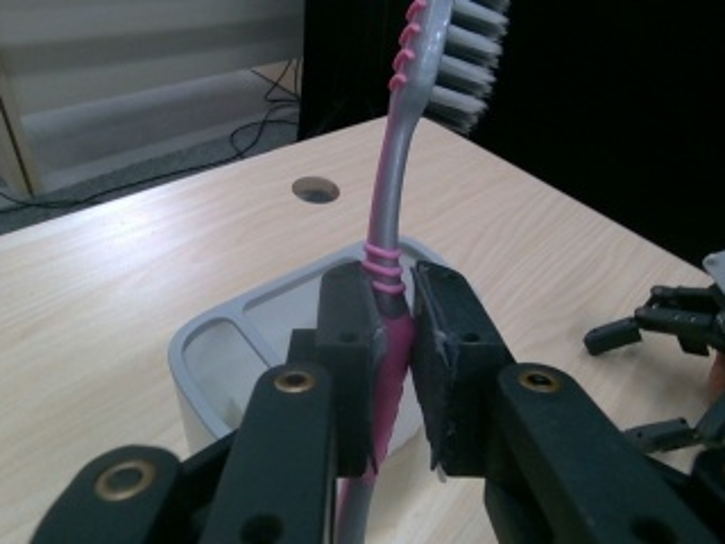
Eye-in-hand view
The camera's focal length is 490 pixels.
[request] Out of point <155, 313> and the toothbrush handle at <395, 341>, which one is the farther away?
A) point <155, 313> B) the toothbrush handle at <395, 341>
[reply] A
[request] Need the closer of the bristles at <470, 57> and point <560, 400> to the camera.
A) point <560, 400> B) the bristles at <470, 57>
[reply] A
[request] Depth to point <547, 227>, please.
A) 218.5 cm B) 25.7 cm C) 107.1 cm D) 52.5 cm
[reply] D
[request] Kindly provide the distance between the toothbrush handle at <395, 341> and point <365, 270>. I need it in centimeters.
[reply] 1.5 cm
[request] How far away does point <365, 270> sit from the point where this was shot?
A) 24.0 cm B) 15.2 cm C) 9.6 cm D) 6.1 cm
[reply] C
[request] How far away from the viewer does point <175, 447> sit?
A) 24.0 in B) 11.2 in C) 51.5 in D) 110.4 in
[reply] B
